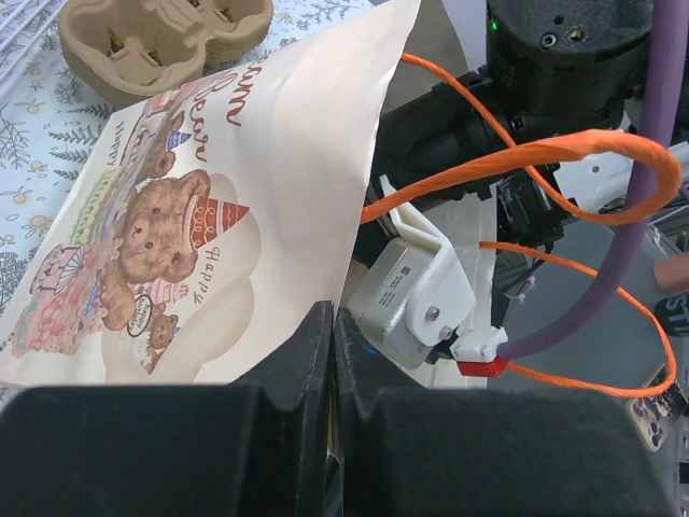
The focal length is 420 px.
Please compare the spot at pixel (640, 361) and the spot at pixel (324, 107) and say which is nearer to the camera.
The spot at pixel (324, 107)
Please compare the spot at pixel (41, 210) and the spot at pixel (141, 373) and say which is nearer to the camera.
The spot at pixel (141, 373)
Please compare the spot at pixel (30, 65) and the spot at pixel (618, 373) and say which is nearer to the camera.
The spot at pixel (30, 65)
